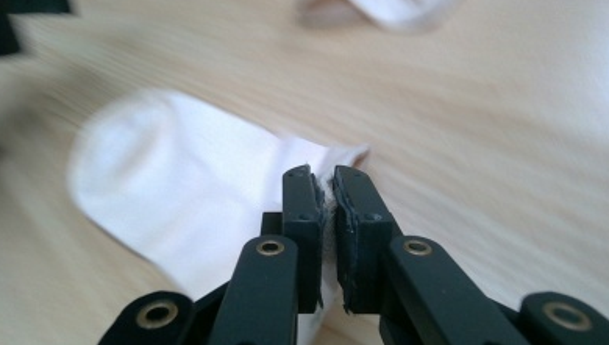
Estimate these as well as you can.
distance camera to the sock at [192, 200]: 16 cm.
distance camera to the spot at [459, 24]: 18 cm.
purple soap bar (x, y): Not in the image.
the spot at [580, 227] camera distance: 11 cm.
